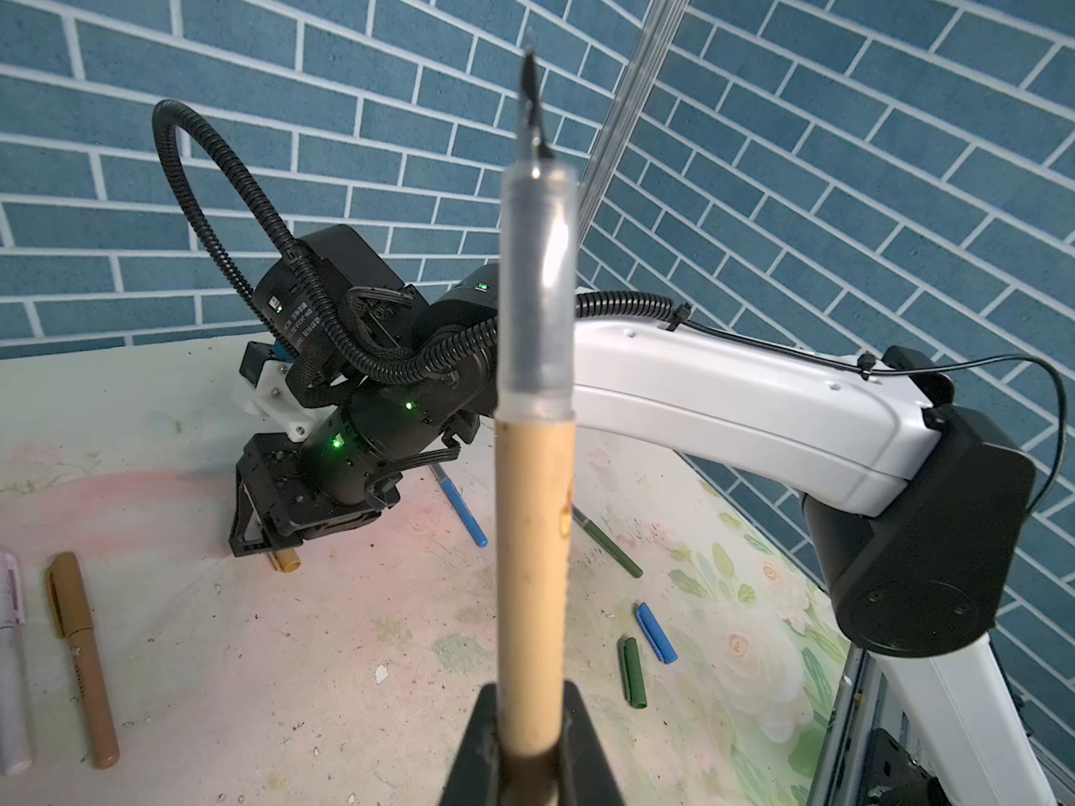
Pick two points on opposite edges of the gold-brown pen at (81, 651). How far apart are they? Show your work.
True span ≈ 13.9 cm
Endpoints: (58, 555), (109, 766)
Span in pixels = √((109 − 58)² + (766 − 555)²) = 217 px
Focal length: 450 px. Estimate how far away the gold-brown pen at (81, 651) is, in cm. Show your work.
Distance = focal length × true span ÷ span in pixels = 450 × 13.9 ÷ 217 = 28.8 cm
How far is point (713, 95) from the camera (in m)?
0.629
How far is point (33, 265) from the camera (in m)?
0.374
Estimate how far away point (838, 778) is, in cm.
43.7
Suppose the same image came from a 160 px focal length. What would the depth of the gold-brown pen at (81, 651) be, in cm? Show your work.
Distance = focal length × true span ÷ span in pixels = 160 × 13.9 ÷ 217 = 10.2 cm
